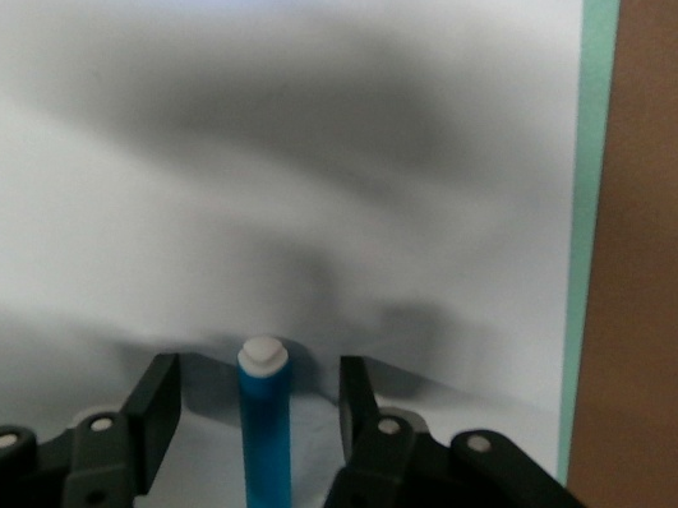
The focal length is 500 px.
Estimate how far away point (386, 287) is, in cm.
14.8
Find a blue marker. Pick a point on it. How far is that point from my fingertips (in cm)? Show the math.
Where the fingertips would meet: pixel (262, 383), depth: about 16.4 cm
Blue marker: pixel (264, 433), depth: about 15.0 cm
Ahead = object depth - fingertip depth = 15.0 - 16.4 = -1.4 cm
Right of the fingertips: about 0.1 cm
Down from the fingertips: about 1.0 cm
Distance = sqrt(ahead^2 + right^2 + down^2) = sqrt((-1.4)^2 + 0.1^2 + 1.0^2) = 1.7 cm
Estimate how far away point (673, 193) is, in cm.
13.4
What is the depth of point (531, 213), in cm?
13.7
